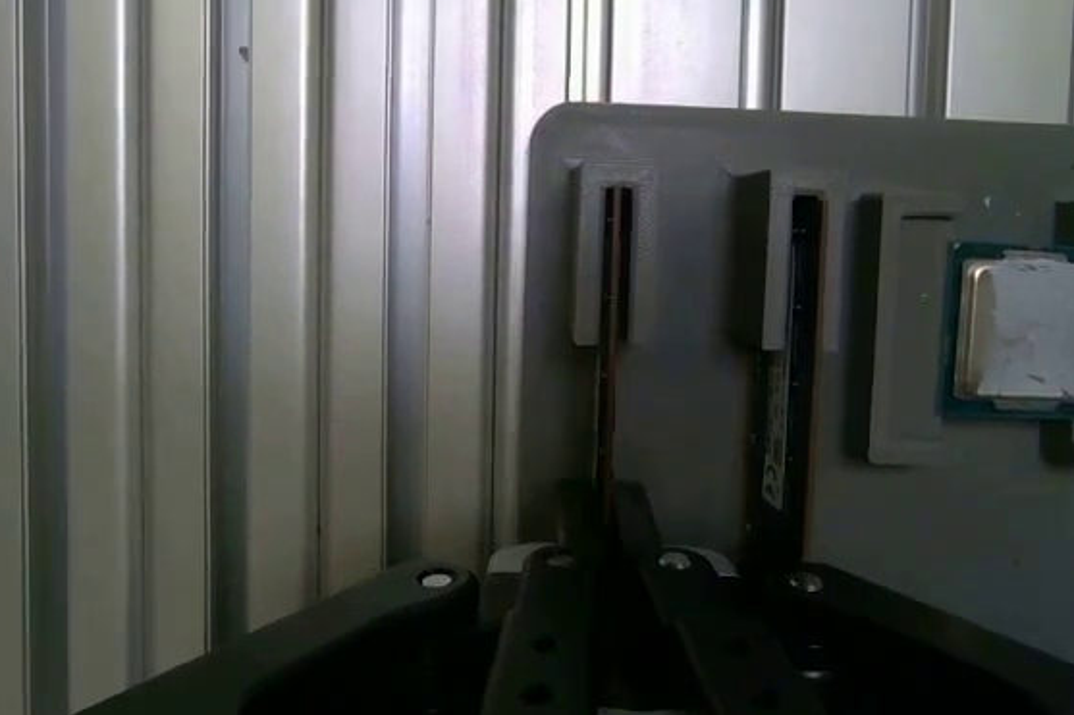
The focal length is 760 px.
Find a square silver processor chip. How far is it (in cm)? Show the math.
Position in the image: (1028, 330)
Endpoints: (1025, 410), (1036, 250)
Size in the image = √((1036 - 1025)² + (410 - 250)²) = 160 px
Actual size ≈ 3.4 cm
Depth = focal length · actual size / size in the image = 760 · 3.4 / 160 = 16.1 cm
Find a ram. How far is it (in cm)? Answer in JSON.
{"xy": [610, 303], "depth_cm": 15.6}
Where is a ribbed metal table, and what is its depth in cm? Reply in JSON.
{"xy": [220, 185], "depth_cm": 16.7}
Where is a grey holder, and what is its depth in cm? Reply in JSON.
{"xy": [700, 157], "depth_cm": 16.2}
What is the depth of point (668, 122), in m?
0.162
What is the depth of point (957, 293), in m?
0.157
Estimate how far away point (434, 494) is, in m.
0.171
